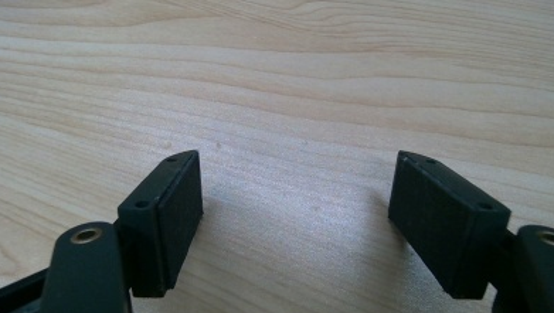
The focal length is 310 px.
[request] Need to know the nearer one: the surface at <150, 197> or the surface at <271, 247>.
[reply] It looks like the surface at <150, 197> is nearer.
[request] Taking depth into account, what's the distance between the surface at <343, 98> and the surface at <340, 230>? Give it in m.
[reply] Around 0.056 metres.
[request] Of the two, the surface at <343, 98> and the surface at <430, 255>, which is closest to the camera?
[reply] Should be the surface at <430, 255>.
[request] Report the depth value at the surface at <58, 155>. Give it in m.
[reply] 0.114 metres or so.
